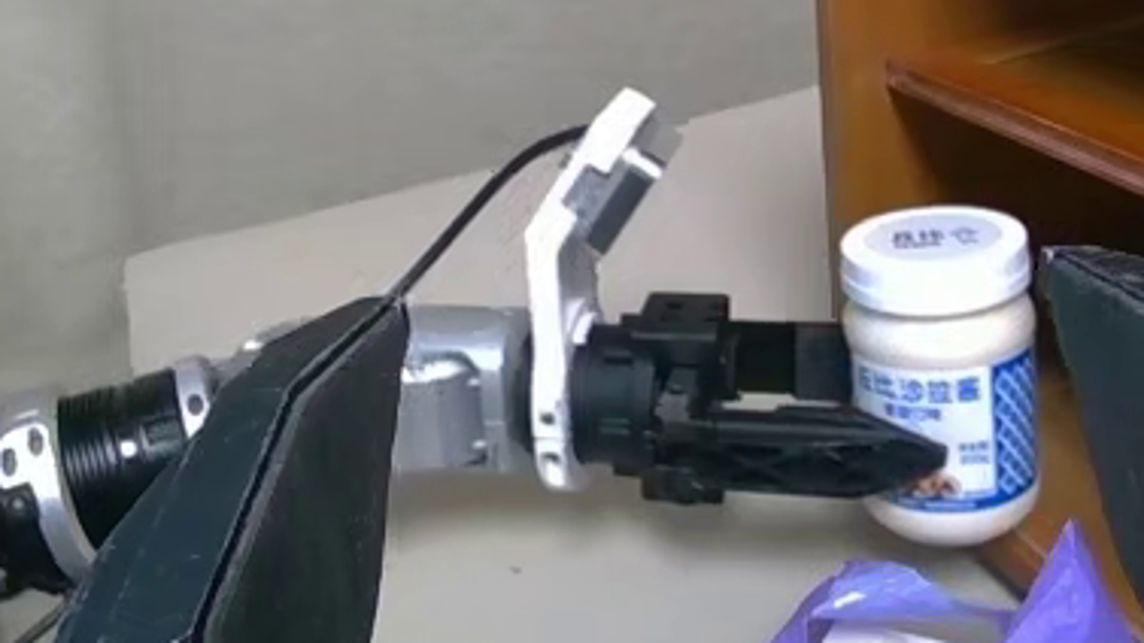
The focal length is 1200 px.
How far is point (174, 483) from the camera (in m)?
0.078
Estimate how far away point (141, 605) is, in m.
0.068
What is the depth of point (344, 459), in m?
0.087
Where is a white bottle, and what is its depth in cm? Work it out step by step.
Location: (939, 319)
Edges: (854, 381), (1032, 371)
Apparent size = sqrt((1032 - 854)^2 + (381 - 371)^2) = 178 px
Actual size ≈ 4.4 cm
Depth = focal length * actual size / apparent size = 1200 * 4.4 / 178 = 29.7 cm
